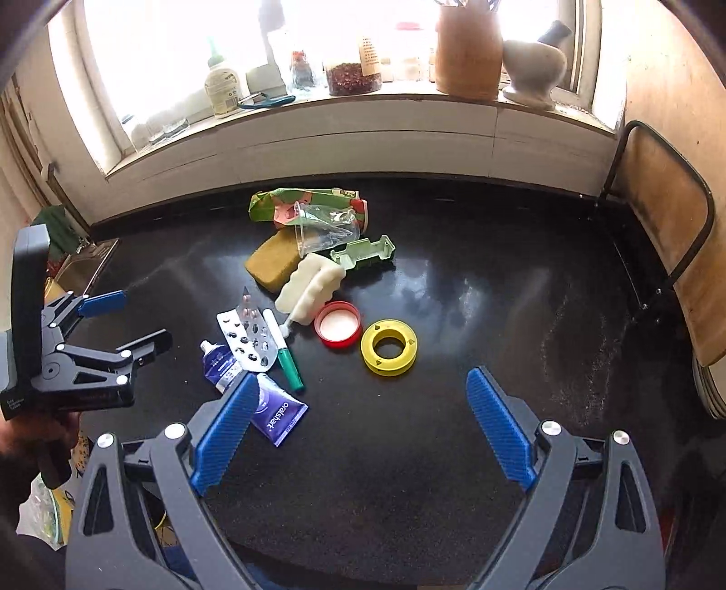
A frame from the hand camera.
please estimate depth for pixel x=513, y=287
315 millimetres

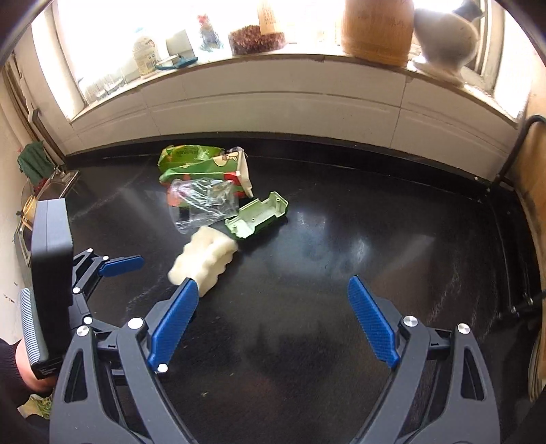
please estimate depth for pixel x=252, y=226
250 millimetres

